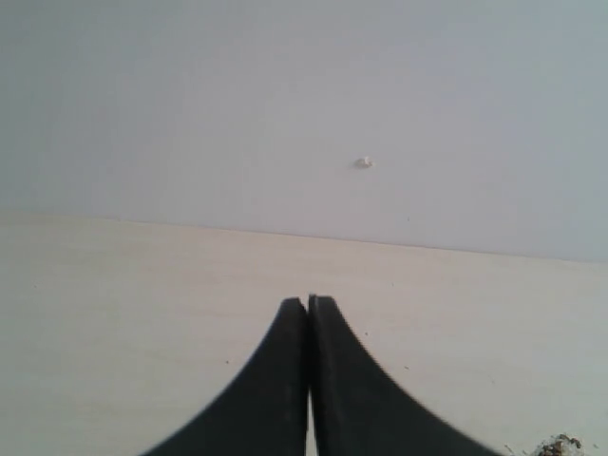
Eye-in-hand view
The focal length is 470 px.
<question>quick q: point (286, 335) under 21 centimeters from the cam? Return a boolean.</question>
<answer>True</answer>
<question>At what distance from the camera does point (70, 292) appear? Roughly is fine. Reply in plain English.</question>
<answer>Roughly 51 centimeters.</answer>
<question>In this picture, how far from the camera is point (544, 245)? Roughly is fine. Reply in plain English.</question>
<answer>That's 75 centimeters.</answer>
